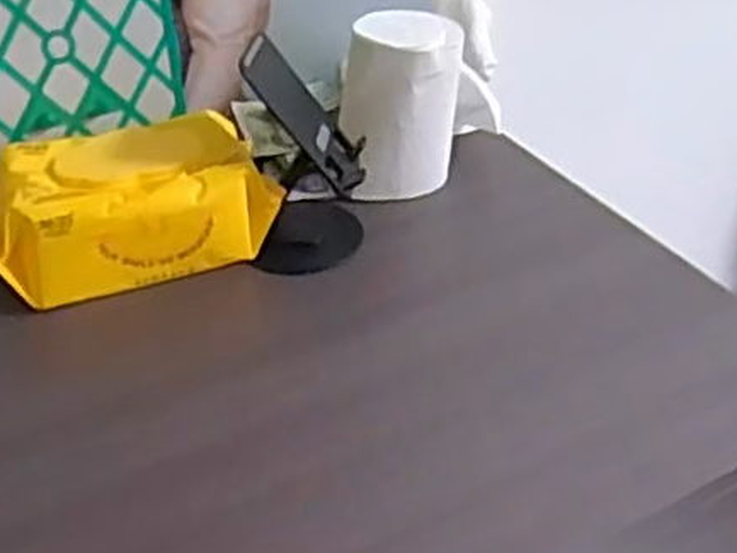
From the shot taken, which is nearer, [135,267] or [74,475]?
[74,475]

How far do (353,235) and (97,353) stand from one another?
8.48 inches

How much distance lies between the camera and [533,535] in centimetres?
61.4

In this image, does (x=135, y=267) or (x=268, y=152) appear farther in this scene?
(x=268, y=152)

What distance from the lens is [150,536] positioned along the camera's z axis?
1.683ft

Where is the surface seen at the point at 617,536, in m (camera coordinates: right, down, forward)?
(0.153, 0.160, 0.625)

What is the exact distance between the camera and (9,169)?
25.63 inches

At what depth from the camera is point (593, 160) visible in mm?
1630

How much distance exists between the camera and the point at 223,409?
55.7 centimetres

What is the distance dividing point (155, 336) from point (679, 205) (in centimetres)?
112.2

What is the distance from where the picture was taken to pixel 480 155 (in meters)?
0.819

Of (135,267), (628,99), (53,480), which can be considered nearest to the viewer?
(53,480)

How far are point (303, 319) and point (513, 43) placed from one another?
1145mm

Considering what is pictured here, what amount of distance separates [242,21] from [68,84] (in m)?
0.150

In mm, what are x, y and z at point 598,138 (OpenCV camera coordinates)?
(376, -226, 1612)

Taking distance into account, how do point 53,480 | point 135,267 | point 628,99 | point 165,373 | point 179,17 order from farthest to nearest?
point 628,99
point 179,17
point 135,267
point 165,373
point 53,480

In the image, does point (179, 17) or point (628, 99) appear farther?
point (628, 99)

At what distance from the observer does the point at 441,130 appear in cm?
75.5

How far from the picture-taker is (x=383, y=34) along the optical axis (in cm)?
71.0

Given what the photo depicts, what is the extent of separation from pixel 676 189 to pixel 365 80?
37.14 inches

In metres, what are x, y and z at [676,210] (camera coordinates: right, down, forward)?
(0.478, -0.103, 1.537)

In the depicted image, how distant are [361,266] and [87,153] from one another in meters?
0.205

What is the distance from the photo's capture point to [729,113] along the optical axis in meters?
1.426
